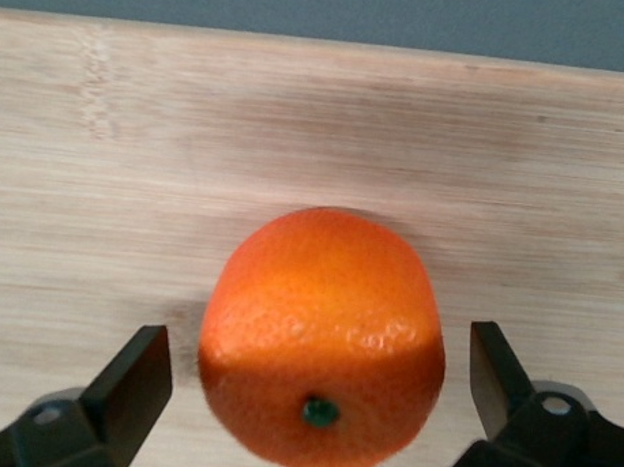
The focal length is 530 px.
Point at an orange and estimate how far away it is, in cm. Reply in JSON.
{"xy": [322, 357], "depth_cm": 12.7}
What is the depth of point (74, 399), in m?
0.11
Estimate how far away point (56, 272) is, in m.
0.18
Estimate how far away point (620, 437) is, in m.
0.10
